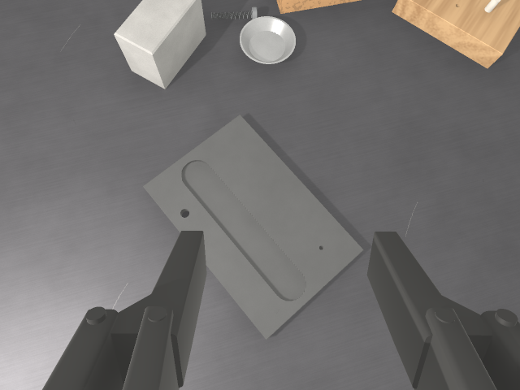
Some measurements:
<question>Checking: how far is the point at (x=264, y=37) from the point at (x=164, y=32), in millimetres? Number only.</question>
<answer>118</answer>
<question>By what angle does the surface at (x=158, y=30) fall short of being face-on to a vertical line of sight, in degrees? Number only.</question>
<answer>0</answer>
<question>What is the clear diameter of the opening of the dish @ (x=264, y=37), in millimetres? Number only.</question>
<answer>57</answer>
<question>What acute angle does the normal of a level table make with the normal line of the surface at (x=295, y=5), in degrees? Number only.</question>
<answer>90</answer>
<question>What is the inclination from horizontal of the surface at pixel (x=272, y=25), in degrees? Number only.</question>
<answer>50</answer>
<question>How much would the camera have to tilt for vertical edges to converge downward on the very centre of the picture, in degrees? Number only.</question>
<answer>16</answer>
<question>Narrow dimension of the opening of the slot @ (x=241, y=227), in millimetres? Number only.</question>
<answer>30</answer>
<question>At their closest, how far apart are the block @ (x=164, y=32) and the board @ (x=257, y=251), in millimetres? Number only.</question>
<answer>75</answer>
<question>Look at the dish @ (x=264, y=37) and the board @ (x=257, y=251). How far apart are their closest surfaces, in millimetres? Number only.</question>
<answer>61</answer>
